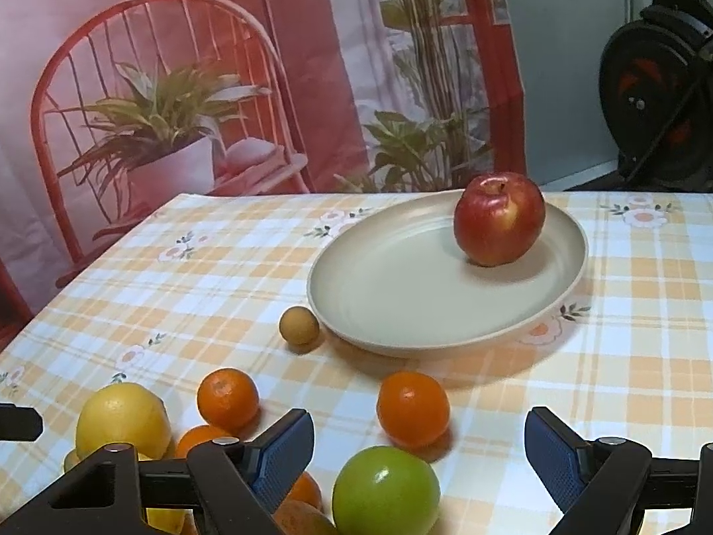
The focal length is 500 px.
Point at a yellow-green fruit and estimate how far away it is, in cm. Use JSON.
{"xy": [118, 412], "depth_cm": 23.6}
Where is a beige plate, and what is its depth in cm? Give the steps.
Pixel: (394, 284)
Edge pixels: (311, 307), (586, 237)
Span in the image = sqrt((586 - 311)**2 + (307 - 237)**2) = 284 px
Physical span ~ 19.2 cm
Distance = focal length * physical span / span in the image = 500 * 19.2 / 284 = 33.8 cm
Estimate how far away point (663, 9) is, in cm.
96.1
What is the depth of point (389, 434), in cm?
23.8
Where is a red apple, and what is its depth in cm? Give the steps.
Pixel: (498, 222)
Edge pixels: (499, 173), (499, 265)
Span in the image = 265 - 173 = 92 px
Physical span ~ 6.4 cm
Distance = focal length * physical span / span in the image = 500 * 6.4 / 92 = 34.8 cm
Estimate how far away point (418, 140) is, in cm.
90.5
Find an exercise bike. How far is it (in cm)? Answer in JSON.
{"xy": [674, 114], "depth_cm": 107.3}
